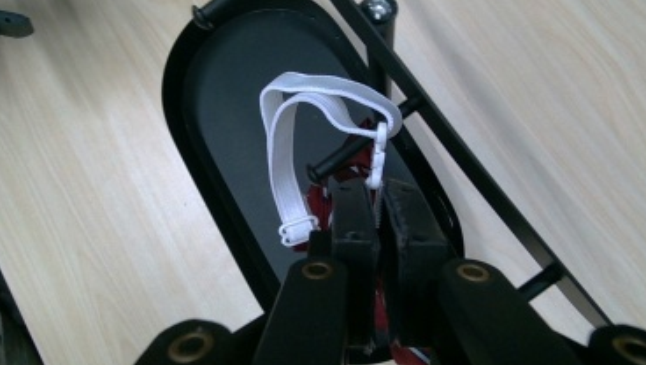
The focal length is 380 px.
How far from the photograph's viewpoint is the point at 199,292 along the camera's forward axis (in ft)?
1.024

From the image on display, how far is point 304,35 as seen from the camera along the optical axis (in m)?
0.316

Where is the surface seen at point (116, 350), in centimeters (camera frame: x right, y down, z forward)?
(-16.9, 13.8, 31.7)

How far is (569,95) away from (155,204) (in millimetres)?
344

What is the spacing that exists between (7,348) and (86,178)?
21.8 centimetres

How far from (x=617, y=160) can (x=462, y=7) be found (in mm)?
167

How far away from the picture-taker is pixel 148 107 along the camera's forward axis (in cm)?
33.4

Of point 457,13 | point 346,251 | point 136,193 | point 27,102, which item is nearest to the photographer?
point 346,251

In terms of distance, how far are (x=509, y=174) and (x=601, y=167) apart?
0.219ft

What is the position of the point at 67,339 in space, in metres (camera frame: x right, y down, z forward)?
(-0.213, 0.131, 0.324)

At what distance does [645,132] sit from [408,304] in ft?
1.009

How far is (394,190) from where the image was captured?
97mm

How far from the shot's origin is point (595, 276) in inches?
10.69

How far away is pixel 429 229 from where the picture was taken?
7.8cm

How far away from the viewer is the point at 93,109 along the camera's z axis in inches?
13.45

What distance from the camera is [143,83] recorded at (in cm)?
33.7

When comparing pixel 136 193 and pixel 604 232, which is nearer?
pixel 604 232

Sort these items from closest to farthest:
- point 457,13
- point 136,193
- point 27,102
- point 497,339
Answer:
point 497,339 → point 457,13 → point 136,193 → point 27,102

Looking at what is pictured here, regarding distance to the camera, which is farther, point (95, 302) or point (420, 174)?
point (95, 302)

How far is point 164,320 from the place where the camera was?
314 millimetres

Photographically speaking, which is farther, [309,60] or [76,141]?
[76,141]

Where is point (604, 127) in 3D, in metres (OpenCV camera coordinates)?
(0.214, -0.042, 0.280)
